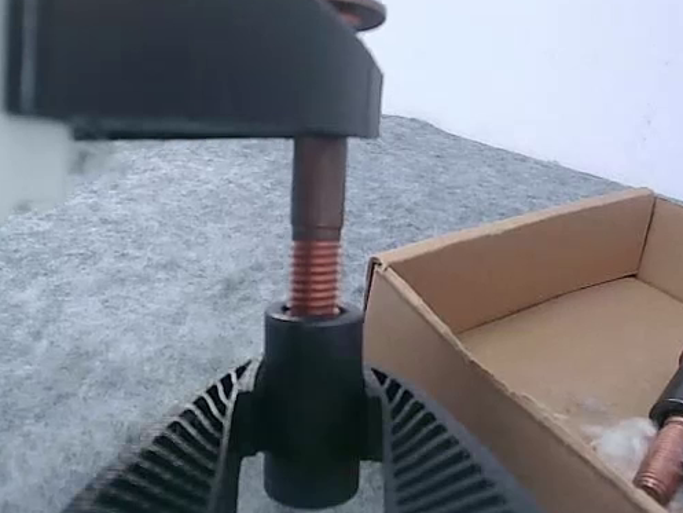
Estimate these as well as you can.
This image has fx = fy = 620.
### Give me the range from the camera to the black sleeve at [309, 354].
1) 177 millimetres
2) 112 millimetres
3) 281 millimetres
2

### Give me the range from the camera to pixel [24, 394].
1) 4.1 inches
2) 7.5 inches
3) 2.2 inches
2

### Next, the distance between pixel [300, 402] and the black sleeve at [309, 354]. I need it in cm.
0.9 centimetres

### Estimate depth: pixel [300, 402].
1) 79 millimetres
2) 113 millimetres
2

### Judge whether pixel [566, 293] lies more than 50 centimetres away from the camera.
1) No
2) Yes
1

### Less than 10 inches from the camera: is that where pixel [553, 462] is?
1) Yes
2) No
1

